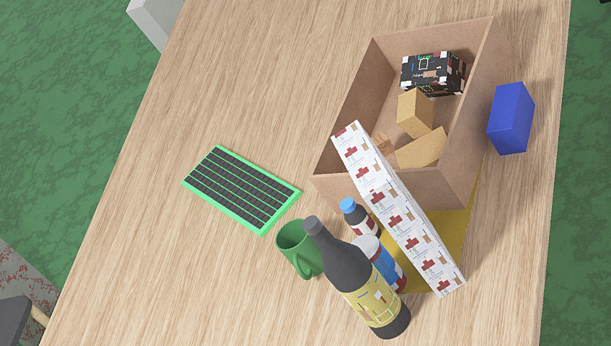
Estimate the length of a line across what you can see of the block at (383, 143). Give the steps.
Real size: about 4.8 cm
Opposite edges: (377, 134), (390, 153)
Size in the image = sqrt((390 - 377)^2 + (153 - 134)^2) = 23 px
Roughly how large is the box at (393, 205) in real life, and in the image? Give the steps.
Real size: about 34.8 cm
Opposite edges: (340, 131), (453, 289)
Size in the image = sqrt((453 - 340)^2 + (289 - 131)^2) = 194 px
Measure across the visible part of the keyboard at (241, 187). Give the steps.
Real size: about 13.1 cm
Opposite edges: (225, 212), (256, 165)
Size in the image = sqrt((256 - 225)^2 + (212 - 165)^2) = 56 px
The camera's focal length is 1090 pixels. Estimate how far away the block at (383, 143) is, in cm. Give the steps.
Distance = focal length * real size / size in the image = 1090 * 4.8 / 23 = 227.5 cm
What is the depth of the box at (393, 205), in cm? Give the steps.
Distance = focal length * real size / size in the image = 1090 * 34.8 / 194 = 195.5 cm
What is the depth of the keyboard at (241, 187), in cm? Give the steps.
Distance = focal length * real size / size in the image = 1090 * 13.1 / 56 = 255.0 cm
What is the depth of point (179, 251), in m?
2.44
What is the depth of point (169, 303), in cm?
233.5
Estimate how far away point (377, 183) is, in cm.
177.4
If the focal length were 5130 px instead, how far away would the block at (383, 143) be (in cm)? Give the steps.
Distance = focal length * real size / size in the image = 5130 * 4.8 / 23 = 1070.6 cm
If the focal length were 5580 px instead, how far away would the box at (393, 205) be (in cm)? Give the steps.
Distance = focal length * real size / size in the image = 5580 * 34.8 / 194 = 1000.9 cm
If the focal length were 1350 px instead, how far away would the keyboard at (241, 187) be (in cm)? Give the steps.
Distance = focal length * real size / size in the image = 1350 * 13.1 / 56 = 315.8 cm
